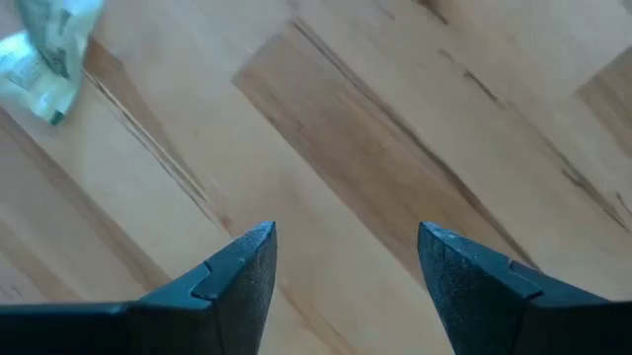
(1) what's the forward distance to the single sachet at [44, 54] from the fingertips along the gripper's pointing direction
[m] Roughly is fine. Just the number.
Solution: 0.05
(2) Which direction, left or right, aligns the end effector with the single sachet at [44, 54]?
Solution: left
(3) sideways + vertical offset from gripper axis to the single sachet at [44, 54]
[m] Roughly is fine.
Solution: 0.13 left; 0.06 up
